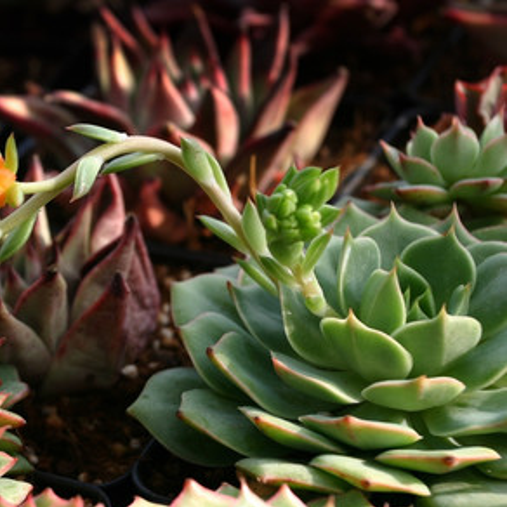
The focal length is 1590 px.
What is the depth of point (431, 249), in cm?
41.0
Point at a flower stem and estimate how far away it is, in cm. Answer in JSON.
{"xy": [59, 184], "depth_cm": 39.1}
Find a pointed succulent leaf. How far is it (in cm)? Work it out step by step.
Location: (438, 459)
Opposite edges: (375, 459), (499, 457)
Span in pixels = sqrt((499 - 375)^2 + (459 - 457)^2) = 124 px
Physical span: about 2.9 cm
Distance from the camera = focal length * physical span / span in pixels = 1590 * 2.9 / 124 = 37.2 cm
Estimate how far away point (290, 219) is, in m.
0.385
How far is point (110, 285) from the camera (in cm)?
44.3
